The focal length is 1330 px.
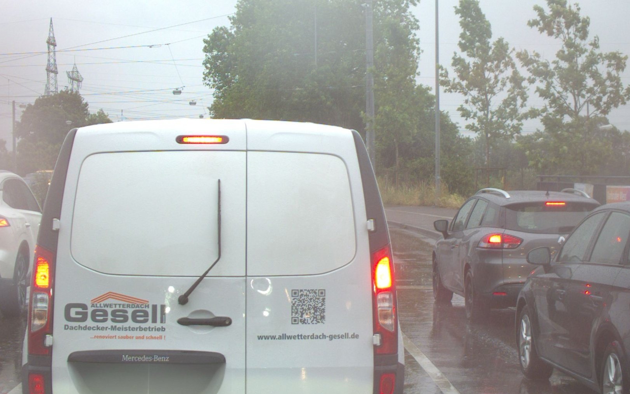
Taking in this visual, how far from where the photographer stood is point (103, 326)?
5.75 m

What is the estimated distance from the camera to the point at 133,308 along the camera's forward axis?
18.9 ft

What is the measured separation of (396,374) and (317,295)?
1.61 ft

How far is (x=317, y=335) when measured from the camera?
5801mm

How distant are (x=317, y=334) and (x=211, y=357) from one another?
47 cm

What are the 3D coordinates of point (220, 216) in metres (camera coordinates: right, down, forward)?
(-0.41, 0.08, 5.79)

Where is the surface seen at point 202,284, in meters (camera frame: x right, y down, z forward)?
(-0.49, 0.38, 5.75)

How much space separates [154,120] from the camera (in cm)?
579

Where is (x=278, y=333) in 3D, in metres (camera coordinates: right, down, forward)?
(-0.16, 0.59, 5.76)

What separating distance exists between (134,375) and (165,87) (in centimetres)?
125

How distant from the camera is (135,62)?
576 cm

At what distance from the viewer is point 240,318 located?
5759 millimetres

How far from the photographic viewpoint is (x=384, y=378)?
19.1ft

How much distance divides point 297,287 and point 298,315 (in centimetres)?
12

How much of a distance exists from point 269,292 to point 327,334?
31 cm

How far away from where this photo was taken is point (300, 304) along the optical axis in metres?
5.78

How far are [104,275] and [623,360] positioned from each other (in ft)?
11.2

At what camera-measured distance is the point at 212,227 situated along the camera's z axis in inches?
227
